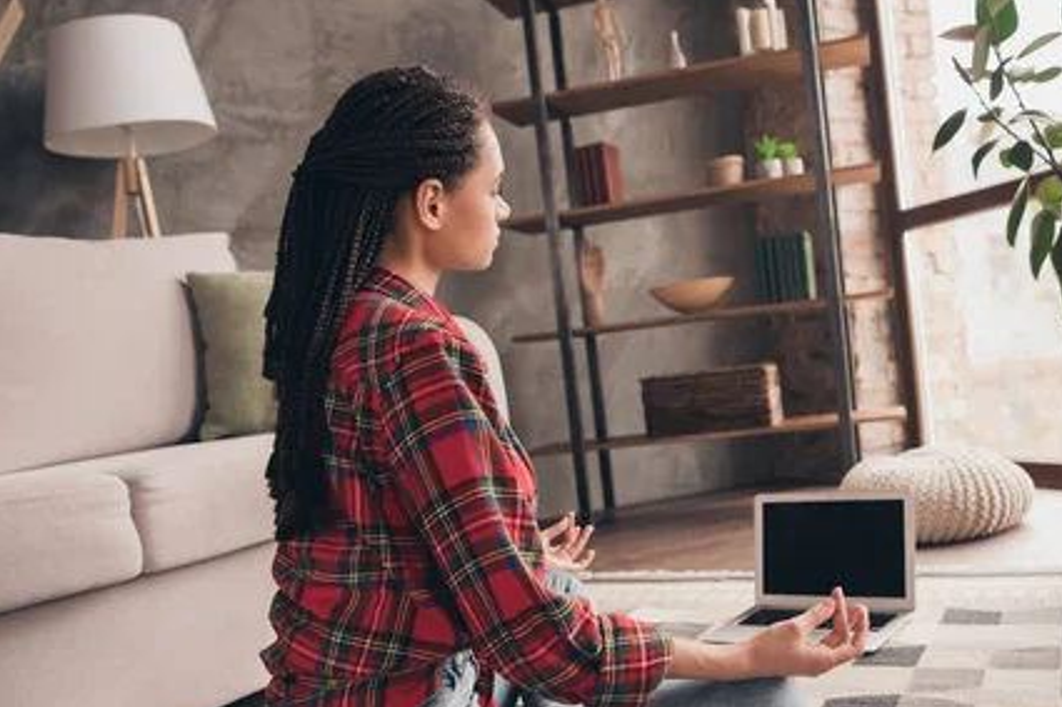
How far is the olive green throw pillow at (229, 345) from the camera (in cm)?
241.4
